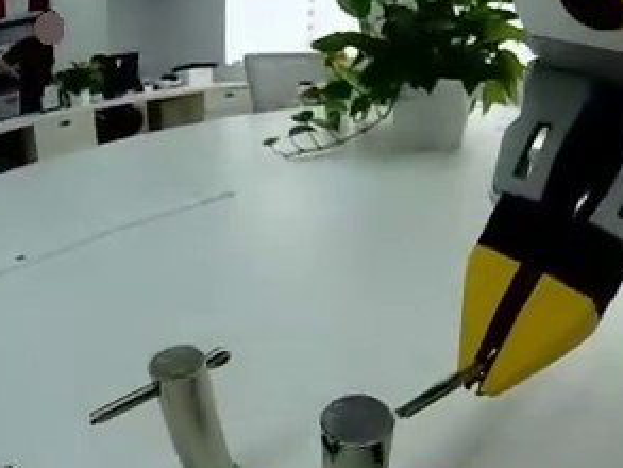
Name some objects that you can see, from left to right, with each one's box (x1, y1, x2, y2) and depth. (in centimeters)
1. green potted plant: [55, 57, 104, 96]; 263.1 cm
2. black computer monitor: [96, 51, 142, 98]; 305.6 cm
3. gray mesh chair: [245, 53, 325, 113]; 158.2 cm

